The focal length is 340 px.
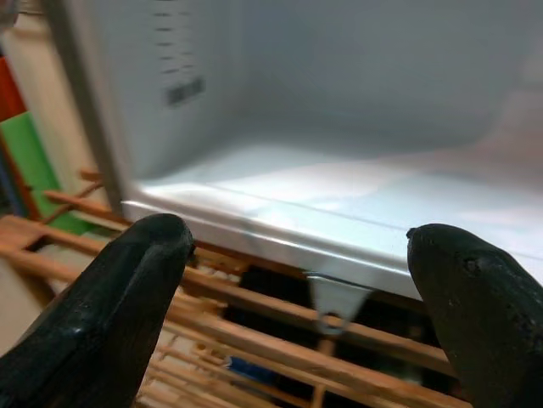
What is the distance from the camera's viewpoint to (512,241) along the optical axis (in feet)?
0.785

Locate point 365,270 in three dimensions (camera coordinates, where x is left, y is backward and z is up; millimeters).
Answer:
(-64, -230, -47)

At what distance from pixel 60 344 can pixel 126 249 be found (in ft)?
0.074

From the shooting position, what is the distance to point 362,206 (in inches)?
10.51

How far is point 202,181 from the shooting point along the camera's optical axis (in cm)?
28.0

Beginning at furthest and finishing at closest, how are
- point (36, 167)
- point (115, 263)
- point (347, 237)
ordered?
1. point (36, 167)
2. point (347, 237)
3. point (115, 263)

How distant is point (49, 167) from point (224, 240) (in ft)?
3.346

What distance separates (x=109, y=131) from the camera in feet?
0.783

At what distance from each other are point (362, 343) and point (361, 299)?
2.8cm

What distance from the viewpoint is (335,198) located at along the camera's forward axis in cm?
27.3

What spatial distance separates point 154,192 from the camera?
0.267 meters

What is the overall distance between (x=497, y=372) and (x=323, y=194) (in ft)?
0.704

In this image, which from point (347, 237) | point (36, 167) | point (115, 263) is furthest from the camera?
point (36, 167)

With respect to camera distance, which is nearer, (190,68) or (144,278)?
(144,278)

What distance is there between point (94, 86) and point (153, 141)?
5.4 cm

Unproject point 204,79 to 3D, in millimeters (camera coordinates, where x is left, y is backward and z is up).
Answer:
(57, -304, 107)

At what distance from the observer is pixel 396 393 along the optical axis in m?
0.225

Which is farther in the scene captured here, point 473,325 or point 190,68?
point 190,68

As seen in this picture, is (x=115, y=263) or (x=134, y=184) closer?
(x=115, y=263)

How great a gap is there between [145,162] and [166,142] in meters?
0.024

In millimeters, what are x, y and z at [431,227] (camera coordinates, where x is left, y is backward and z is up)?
(-44, -94, -7)

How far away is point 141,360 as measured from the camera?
7.4 centimetres

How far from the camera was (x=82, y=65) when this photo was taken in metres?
0.213
